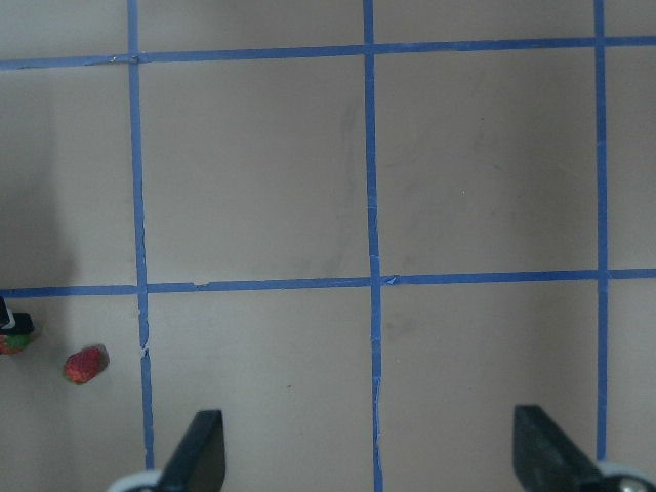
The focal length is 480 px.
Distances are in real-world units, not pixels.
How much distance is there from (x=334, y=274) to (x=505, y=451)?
262 millimetres

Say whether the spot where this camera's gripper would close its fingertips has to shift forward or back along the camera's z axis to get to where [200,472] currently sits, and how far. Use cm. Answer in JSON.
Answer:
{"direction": "back", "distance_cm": 4.0}

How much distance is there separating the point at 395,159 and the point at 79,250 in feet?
1.12

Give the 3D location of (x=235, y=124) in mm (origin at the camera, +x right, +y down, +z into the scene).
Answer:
(-96, -126, 487)

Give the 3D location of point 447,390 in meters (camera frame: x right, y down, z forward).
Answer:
(0.124, 0.150, 0.500)

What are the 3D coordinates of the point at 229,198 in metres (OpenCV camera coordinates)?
(-0.104, -0.051, 0.491)

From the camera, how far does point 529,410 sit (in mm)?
139

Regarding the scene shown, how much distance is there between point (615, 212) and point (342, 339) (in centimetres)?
31.1

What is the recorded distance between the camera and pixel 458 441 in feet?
1.65

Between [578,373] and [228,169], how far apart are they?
42.3 cm

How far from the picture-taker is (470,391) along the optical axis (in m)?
0.50

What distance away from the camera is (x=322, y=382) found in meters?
0.50

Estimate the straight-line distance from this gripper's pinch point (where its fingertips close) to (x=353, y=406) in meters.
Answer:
0.36

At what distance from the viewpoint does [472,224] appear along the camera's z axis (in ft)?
1.61

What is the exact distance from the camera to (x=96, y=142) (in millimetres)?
489

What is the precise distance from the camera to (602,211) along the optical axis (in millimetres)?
490

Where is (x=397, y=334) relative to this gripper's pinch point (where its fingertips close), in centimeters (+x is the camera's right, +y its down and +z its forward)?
(5.9, 3.3, 33.7)

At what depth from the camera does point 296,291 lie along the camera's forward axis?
0.50 m

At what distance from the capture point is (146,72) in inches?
19.10

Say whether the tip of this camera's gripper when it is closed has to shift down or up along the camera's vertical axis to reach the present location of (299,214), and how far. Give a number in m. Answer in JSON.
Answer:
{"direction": "up", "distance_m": 0.092}

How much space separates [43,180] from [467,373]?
48.5 centimetres

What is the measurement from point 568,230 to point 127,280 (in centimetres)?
46.0
